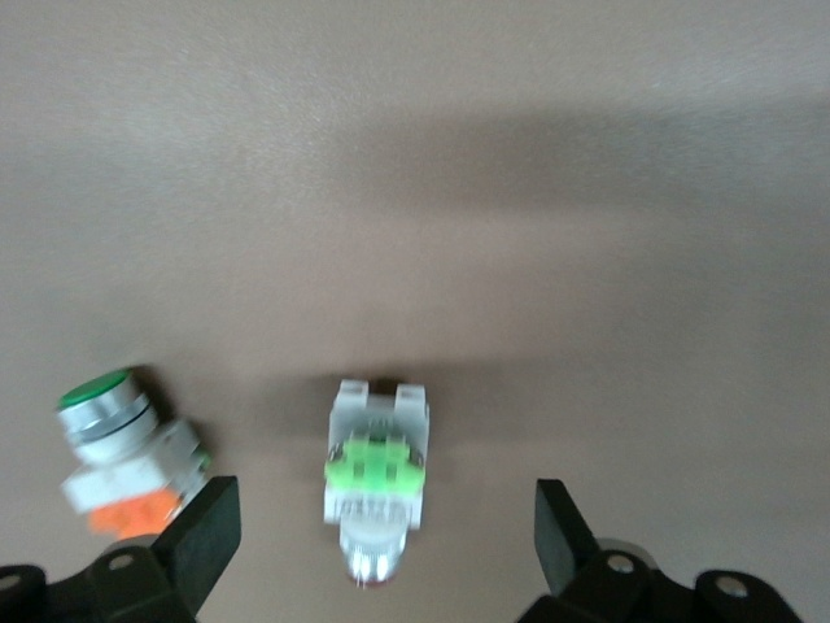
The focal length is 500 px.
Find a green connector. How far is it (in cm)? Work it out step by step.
Position in the image: (372, 466)
Opposite edges: (328, 462), (423, 469)
Span in pixels = √((423 - 328)² + (469 - 462)²) = 95 px
Actual span ≈ 3.5 cm
Depth = focal length · actual span / span in pixels = 500 · 3.5 / 95 = 18.4 cm
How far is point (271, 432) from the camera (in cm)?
20.8
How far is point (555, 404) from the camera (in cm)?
20.3
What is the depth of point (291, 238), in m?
0.182
